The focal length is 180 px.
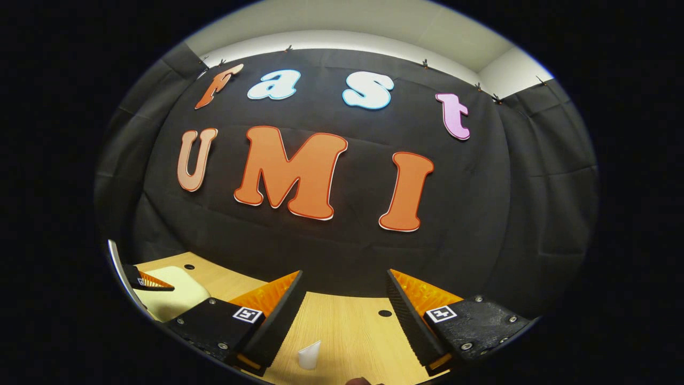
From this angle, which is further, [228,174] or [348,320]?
[228,174]

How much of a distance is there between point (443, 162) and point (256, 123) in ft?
2.35

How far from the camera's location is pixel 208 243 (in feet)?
1.74

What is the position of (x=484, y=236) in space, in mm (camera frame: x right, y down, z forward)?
(655, 206, 587)

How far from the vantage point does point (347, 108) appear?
537mm

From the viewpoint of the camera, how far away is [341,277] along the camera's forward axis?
1.913 ft

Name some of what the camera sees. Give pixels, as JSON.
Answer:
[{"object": "plain pale wall", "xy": [347, 40]}]

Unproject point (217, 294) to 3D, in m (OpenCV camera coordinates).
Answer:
(-0.449, 0.389, 0.382)

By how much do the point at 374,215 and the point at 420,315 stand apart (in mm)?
486

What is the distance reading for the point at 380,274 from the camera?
0.58 metres

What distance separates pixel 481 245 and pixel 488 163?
1.430 feet

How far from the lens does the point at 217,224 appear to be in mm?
523

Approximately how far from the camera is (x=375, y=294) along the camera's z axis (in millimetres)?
613

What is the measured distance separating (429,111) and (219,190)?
2.893 feet

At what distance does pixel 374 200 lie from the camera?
1.789ft

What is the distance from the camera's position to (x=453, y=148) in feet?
1.87

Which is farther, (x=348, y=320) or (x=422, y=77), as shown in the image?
(x=422, y=77)
